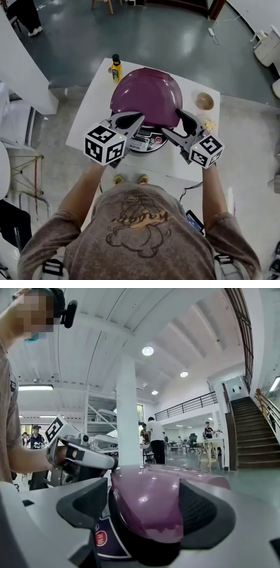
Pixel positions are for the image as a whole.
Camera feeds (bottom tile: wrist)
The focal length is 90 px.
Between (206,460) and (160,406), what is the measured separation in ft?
21.995

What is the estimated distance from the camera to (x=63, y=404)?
3.374m

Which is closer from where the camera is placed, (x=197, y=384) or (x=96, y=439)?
(x=96, y=439)

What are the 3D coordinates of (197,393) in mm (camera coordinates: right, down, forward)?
(4049, -2458, 5883)

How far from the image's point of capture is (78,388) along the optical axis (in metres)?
2.402

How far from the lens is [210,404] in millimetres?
5388

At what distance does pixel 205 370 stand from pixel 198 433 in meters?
4.706

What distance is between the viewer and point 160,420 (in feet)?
25.645

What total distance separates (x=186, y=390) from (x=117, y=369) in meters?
6.524

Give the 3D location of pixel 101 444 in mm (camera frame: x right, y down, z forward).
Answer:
(-563, 237, 1315)

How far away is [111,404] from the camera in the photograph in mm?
1736

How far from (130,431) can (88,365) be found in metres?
1.929

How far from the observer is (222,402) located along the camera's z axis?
1766mm

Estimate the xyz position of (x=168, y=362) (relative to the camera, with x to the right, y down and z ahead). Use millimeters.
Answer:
(1892, -4514, 5615)

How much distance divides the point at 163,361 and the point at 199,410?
4.083m

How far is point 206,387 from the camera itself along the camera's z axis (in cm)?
542.6

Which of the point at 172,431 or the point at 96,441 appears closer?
the point at 96,441

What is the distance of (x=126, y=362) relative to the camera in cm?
146.5

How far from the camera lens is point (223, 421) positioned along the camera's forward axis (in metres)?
1.725

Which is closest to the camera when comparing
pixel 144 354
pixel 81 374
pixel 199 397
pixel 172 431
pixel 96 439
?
pixel 96 439

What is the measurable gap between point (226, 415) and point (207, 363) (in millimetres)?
6300

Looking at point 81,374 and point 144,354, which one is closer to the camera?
point 81,374

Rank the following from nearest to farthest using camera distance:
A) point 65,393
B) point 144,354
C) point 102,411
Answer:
point 102,411 → point 65,393 → point 144,354
